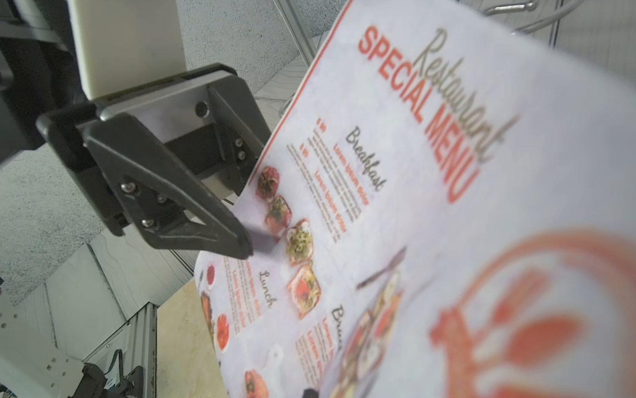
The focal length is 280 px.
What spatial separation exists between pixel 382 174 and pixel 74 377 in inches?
23.64

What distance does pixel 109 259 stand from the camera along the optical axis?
26.59 inches

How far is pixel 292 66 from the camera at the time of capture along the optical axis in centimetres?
75.8

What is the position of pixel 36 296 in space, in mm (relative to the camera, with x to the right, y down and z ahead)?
(-642, 209, 631)

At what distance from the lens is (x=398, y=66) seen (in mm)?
86

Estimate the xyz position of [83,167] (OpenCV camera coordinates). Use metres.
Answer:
(-0.104, -0.012, 0.129)

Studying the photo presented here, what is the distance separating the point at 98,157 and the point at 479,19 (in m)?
0.135

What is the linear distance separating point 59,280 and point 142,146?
2.534 feet

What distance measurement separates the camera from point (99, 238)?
0.658 metres

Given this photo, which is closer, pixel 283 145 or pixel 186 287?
pixel 283 145

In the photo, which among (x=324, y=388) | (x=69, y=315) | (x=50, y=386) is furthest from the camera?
(x=69, y=315)

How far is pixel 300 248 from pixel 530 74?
0.088 metres

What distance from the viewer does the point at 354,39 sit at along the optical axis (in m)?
0.105

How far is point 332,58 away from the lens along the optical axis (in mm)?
115

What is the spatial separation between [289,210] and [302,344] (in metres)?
0.051

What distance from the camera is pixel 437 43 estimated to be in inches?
2.90

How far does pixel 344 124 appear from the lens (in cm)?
10.4

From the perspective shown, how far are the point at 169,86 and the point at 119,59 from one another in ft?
0.068

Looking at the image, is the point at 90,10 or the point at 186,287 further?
the point at 186,287

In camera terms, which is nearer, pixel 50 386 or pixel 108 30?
pixel 108 30

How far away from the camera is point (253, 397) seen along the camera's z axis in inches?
4.56

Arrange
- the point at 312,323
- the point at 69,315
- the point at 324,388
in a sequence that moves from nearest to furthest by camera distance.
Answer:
1. the point at 324,388
2. the point at 312,323
3. the point at 69,315

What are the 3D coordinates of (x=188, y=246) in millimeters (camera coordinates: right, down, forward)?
(-65, 23, 142)
